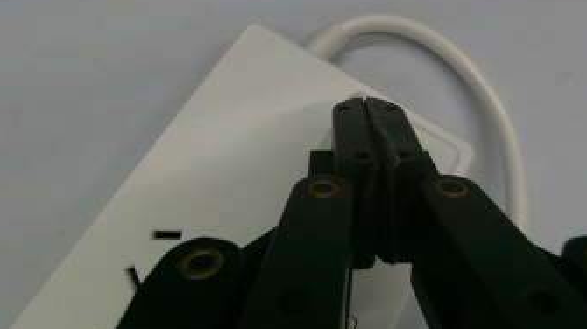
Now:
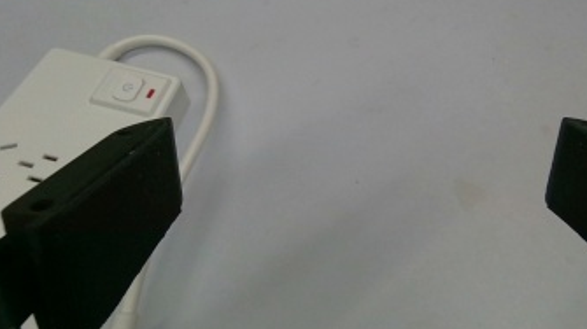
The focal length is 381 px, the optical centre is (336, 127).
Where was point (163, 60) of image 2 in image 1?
[411, 69]
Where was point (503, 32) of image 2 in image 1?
out of view
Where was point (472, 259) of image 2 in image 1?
out of view
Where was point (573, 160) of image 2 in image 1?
on the gripper
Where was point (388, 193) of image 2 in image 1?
out of view
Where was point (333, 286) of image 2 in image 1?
out of view
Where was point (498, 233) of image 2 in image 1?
out of view
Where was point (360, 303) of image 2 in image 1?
out of view
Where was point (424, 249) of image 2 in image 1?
out of view
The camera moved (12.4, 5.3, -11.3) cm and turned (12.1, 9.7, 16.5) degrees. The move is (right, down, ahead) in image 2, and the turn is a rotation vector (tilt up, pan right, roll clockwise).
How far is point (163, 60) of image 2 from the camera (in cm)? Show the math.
In image 1: (411, 69)
Lens distortion: small
Without the rotation = (411, 69) rotated by (-12.1, -9.7, -16.5) degrees = (338, 140)
Disparity in x = 338 - 163 = 175 px
Pixels from centre = 338 - 336 = 2 px
Depth = (focal length * move right - pixels from centre * move ahead) / disparity = (381 * 12.4 - 2 * (-11.3)) / 175 = (4724.4 - (-22.6)) / 175 = 4747 / 175 = 27.1 cm
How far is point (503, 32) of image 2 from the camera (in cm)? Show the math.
In image 1: out of view, so can't triangulate
Depth: about 32.1 cm
